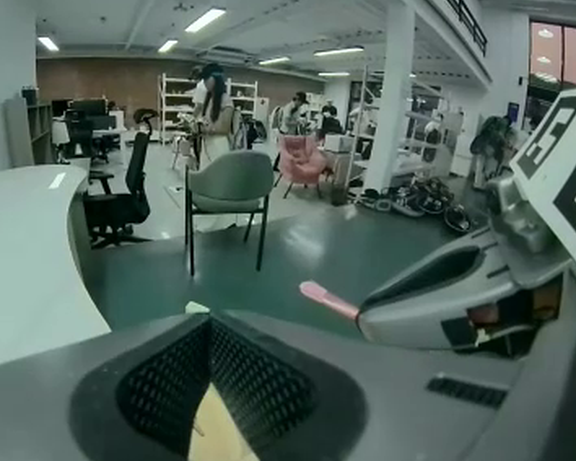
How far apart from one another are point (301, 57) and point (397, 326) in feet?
19.124

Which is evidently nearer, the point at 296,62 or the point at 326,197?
the point at 326,197

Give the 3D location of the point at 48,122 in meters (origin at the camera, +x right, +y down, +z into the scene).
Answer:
(-1.821, -0.809, 1.185)

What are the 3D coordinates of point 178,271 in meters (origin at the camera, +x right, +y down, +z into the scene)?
(-0.664, 0.272, 1.430)

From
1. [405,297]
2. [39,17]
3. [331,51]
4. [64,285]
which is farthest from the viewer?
[331,51]

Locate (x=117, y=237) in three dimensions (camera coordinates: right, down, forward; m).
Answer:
(-1.368, 0.096, 1.702)

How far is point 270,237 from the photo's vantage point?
2063 millimetres

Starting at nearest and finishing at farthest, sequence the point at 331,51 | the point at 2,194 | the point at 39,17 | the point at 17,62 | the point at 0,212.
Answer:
the point at 0,212
the point at 2,194
the point at 17,62
the point at 39,17
the point at 331,51

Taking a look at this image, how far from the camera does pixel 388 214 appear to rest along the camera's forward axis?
2.991m

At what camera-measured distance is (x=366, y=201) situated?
3.030 m

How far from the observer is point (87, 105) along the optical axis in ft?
8.450

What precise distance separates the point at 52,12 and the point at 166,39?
232.0 cm

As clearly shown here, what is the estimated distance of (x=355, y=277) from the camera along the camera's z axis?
5.879ft

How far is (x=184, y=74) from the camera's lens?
14.266 feet

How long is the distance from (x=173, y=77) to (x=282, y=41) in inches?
101.57

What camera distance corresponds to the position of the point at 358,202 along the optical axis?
123.03 inches

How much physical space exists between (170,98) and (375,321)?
18.929 ft

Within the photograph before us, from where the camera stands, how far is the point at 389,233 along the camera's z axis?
2.509 meters

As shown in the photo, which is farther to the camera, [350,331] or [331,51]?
[331,51]

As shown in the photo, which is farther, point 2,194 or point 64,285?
point 2,194

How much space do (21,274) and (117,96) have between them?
564.4cm

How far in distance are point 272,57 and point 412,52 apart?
10.131 ft

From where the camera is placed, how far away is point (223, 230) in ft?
6.518
